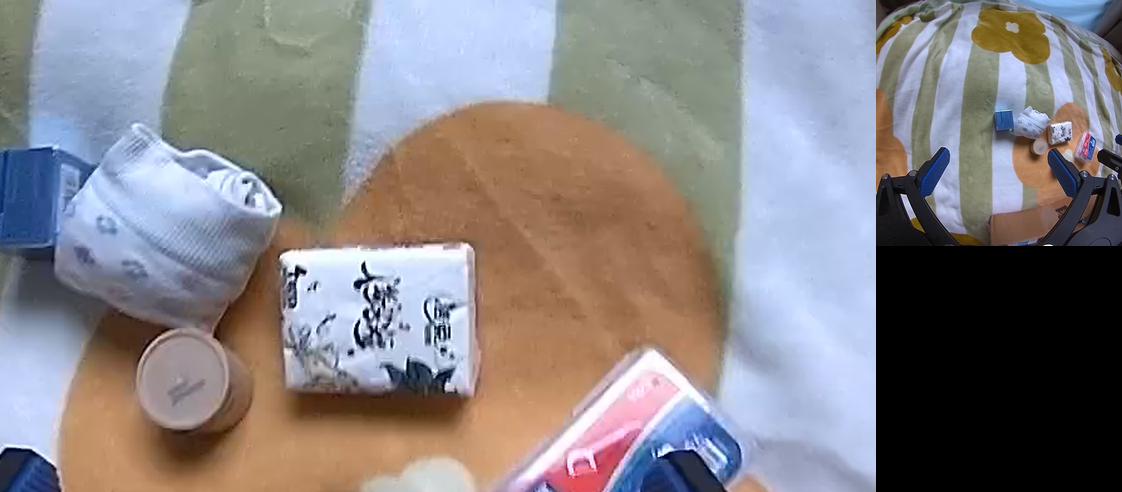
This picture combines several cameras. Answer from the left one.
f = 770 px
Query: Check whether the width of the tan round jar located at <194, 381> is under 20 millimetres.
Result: No.
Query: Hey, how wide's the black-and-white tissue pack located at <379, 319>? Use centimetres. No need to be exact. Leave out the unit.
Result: 6
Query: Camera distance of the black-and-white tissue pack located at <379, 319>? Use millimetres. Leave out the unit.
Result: 243
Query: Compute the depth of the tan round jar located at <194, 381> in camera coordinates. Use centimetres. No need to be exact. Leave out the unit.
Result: 25
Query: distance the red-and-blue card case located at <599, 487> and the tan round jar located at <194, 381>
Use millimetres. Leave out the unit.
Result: 136
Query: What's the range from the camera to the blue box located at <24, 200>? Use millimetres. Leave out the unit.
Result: 270
